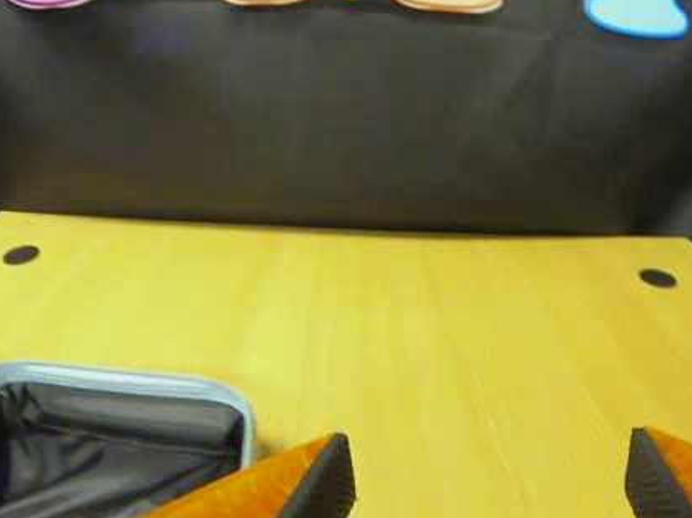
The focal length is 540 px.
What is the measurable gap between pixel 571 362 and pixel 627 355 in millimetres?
60

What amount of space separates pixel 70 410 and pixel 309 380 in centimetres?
19.8

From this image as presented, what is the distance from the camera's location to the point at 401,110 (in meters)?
0.63

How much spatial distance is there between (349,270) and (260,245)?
126 mm

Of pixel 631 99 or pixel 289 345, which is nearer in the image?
pixel 289 345

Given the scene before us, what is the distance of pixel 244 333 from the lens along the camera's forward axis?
49.6 centimetres

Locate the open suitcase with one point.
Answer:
(47, 447)

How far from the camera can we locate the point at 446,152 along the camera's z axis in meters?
0.66

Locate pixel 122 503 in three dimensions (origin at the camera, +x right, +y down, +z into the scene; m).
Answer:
(-0.162, 0.182, 0.302)

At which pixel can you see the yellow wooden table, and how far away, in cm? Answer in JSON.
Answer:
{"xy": [431, 330], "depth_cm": 50.0}

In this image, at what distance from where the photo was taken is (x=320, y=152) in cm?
65.8

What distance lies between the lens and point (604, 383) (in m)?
0.41

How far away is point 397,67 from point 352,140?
11.6 centimetres

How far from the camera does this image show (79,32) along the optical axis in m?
0.57

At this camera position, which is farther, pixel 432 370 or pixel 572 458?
pixel 432 370

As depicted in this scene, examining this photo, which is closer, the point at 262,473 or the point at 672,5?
the point at 262,473

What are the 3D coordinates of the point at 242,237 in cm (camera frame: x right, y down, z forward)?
(-13.4, -2.9, 67.6)

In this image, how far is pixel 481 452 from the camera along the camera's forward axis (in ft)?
1.16

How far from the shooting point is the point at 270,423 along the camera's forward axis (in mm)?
388
